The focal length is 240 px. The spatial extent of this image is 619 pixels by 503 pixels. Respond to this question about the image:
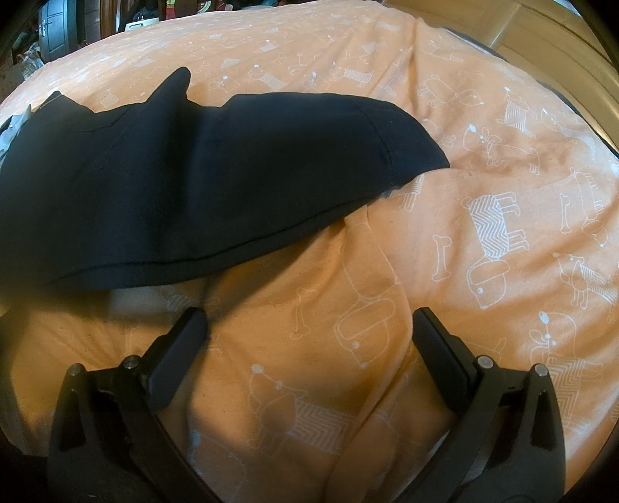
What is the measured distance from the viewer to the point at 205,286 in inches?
4.19

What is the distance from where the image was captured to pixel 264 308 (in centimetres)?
10.2

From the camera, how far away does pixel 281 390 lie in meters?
0.086
